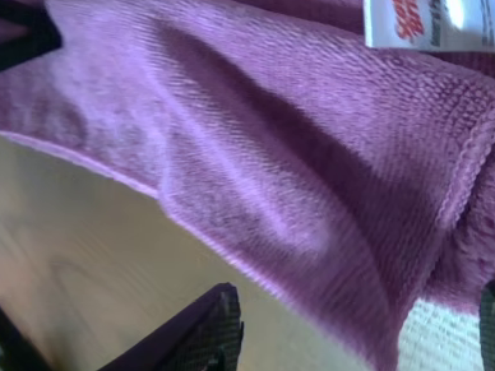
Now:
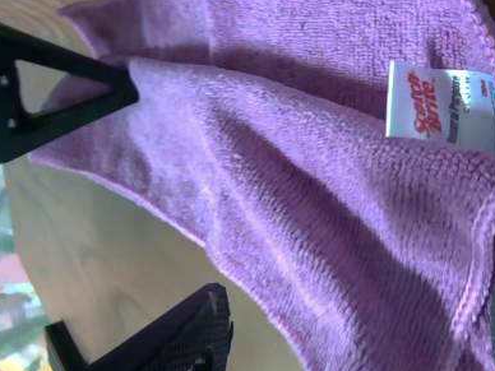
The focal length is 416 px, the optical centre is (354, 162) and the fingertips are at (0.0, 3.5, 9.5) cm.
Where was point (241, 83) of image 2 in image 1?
[189, 3]
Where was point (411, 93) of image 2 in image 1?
out of view
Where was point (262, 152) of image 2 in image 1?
[221, 77]
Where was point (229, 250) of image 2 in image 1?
[178, 192]
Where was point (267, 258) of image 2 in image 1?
[226, 195]
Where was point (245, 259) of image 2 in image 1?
[197, 199]
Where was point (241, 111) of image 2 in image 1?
[193, 28]
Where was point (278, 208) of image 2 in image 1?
[245, 135]
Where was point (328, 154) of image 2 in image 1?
[302, 76]
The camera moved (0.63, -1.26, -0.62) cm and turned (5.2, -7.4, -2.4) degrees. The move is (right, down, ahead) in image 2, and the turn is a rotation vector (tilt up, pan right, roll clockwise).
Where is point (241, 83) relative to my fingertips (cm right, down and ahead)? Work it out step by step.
Match in image 1: (189, 3)
Lens distortion: small
With the camera's turn undone = (189, 3) rotated by (-5.2, 7.4, 2.4) degrees = (258, 45)
Parallax in y = 45 - 83 = -38 px
Pixels from centre = 45 - 162 = -117 px
Depth = (focal length * move down - pixels from centre * move ahead) / parallax = (416 * (-1.26) - (-117) * (-0.62)) / (-38) = (-524.16 - 72.54) / (-38) = -596.7 / (-38) = 15.7 cm
Right of the camera = (x - centre x) * depth / focal length = (241 - 354) * 15.7 / 416 = -4.3 cm
Down from the camera = (y - centre y) * depth / focal length = (83 - 162) * 15.7 / 416 = -3.0 cm
From the fingertips = (right, down, depth) - fingertips = (-4.3, -3.0, 15.7) - (0.0, 3.5, 9.5) = (-4.3, -6.5, 6.2) cm
Is that point where the fingertips would close? no
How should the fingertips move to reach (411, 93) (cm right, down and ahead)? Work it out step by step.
Match in image 1: out of view, so can't triangulate
Estimated depth: about 10.9 cm
Right of the camera = (x - centre x) * depth / focal length = (411 - 354) * 10.9 / 416 = 1.5 cm
Down from the camera = (y - centre y) * depth / focal length = (93 - 162) * 10.9 / 416 = -1.8 cm
From the fingertips = (right, down, depth) - fingertips = (1.5, -1.8, 10.9) - (0.0, 3.5, 9.5) = (1.5, -5.3, 1.4) cm
Is that point where the fingertips would close? no
